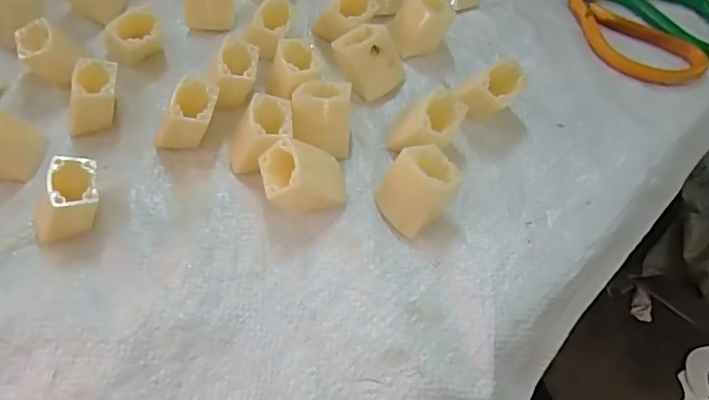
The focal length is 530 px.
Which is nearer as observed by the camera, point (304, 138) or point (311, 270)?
point (311, 270)

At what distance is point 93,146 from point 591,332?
94.3cm

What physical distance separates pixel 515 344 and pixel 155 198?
22.9cm

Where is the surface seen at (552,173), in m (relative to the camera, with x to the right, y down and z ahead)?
(0.125, -0.017, 0.335)

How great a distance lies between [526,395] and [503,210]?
105mm

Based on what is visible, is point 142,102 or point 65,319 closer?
point 65,319

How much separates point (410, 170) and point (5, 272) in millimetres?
235

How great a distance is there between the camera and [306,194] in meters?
0.302

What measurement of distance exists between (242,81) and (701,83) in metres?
0.317

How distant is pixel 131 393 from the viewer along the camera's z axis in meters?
0.260

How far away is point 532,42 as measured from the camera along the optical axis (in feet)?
1.298

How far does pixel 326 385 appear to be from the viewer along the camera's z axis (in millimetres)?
267

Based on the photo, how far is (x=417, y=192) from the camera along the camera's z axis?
29.8cm

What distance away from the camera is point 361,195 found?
0.325m

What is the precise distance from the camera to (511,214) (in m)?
0.318

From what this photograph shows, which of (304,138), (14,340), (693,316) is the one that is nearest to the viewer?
(14,340)

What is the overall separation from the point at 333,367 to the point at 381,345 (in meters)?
0.027

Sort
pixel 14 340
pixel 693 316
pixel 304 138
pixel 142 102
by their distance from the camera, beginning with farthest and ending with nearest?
1. pixel 693 316
2. pixel 142 102
3. pixel 304 138
4. pixel 14 340

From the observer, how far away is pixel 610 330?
100.1 centimetres

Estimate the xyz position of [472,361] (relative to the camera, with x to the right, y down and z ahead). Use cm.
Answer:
(6.1, 8.3, 27.4)

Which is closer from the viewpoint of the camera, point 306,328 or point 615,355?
point 306,328

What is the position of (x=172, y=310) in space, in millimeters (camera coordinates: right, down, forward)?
(-98, 59, 284)

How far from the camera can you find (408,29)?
1.256 feet
